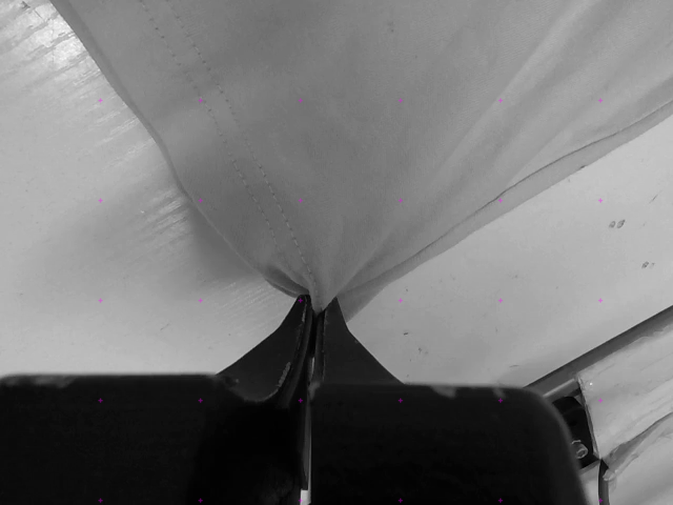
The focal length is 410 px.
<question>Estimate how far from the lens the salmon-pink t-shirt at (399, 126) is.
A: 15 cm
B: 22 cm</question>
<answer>A</answer>
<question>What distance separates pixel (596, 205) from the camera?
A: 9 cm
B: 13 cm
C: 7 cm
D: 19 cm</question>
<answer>D</answer>
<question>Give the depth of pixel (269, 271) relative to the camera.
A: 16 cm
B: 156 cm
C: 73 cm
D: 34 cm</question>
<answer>A</answer>
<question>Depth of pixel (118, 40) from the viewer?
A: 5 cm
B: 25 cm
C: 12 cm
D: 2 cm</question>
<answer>C</answer>
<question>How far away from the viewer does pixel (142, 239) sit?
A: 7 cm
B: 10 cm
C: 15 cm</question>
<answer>C</answer>
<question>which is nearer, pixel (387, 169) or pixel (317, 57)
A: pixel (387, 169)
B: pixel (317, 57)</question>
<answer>B</answer>
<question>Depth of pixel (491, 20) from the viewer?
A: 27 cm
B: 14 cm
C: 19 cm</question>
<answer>B</answer>
